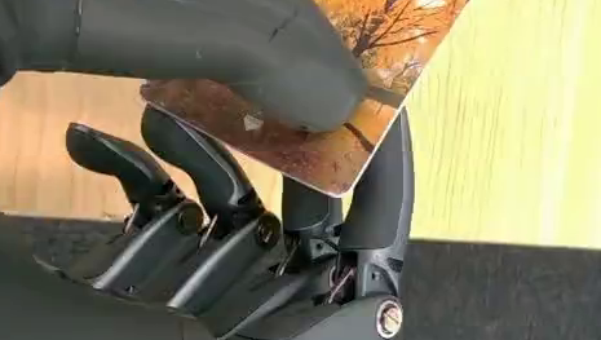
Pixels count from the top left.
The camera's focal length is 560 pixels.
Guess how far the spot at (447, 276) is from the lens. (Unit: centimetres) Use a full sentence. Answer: Relative to the camera, the spot at (447, 276) sits at a depth of 109.0 cm.
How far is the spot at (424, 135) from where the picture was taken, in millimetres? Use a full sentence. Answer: The estimated depth of the spot at (424, 135) from the camera is 253 mm.
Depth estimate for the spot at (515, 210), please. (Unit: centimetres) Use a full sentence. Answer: The camera sees the spot at (515, 210) at a depth of 26.9 cm.
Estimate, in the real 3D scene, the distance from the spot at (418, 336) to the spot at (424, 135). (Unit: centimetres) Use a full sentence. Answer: The distance separating the spot at (418, 336) and the spot at (424, 135) is roughly 90.5 cm.
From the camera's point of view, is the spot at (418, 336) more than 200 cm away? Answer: no
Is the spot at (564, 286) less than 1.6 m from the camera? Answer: yes
